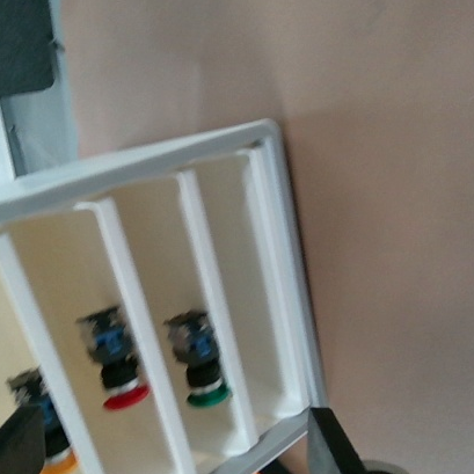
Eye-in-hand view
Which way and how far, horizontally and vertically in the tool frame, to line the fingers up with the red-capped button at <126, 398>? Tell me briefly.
Move 5.1 cm to the left and 6.1 cm down.
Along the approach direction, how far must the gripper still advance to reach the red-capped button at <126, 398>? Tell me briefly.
18.4 cm in the pointing direction.
